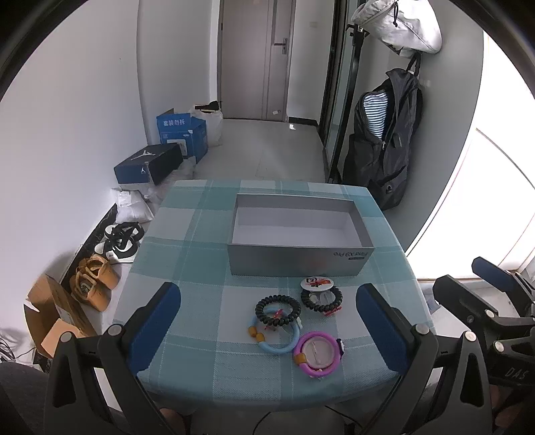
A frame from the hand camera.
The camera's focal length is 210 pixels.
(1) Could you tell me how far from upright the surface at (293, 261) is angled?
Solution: approximately 0°
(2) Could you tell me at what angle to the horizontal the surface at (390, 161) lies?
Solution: approximately 83°
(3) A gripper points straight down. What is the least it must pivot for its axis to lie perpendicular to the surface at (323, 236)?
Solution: approximately 1°
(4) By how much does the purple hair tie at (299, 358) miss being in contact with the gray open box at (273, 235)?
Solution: approximately 3 in
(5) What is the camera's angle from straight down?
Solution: approximately 47°
